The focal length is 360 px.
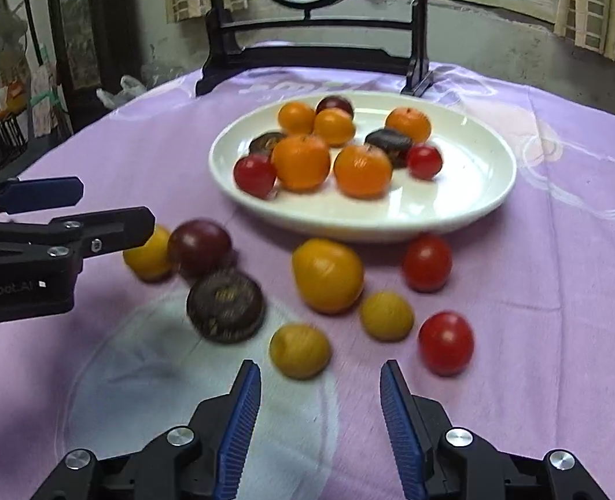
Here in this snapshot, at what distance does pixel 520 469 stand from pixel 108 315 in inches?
9.35

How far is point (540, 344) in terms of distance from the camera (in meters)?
0.166

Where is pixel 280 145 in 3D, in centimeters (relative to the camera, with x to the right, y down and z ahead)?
(-2.1, -8.0, 26.5)

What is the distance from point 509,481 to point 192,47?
1.629 metres

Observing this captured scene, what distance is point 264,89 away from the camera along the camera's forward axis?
493mm

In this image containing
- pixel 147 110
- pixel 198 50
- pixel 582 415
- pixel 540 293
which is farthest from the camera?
pixel 198 50

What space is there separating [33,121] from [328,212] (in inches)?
82.58

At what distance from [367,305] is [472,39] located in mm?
1050

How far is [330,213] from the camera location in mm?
255

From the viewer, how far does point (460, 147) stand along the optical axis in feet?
1.041

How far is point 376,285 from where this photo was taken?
0.211 meters

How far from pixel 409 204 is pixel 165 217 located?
0.196 meters

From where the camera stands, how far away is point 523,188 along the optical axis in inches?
10.71

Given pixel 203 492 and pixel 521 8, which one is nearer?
pixel 203 492

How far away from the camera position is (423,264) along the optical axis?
0.636 ft

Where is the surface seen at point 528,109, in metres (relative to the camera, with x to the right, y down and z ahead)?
(0.292, -0.197, 0.386)

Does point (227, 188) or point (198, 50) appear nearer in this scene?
point (227, 188)

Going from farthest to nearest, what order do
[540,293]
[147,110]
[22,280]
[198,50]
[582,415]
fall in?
[198,50] > [147,110] > [540,293] > [582,415] > [22,280]

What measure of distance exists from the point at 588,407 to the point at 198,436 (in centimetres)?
18.7

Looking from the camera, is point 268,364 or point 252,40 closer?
point 268,364

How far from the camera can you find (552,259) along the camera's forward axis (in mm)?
210

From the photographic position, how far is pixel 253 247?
0.798 feet

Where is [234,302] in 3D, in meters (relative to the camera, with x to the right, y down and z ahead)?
(-0.039, 0.028, 0.186)
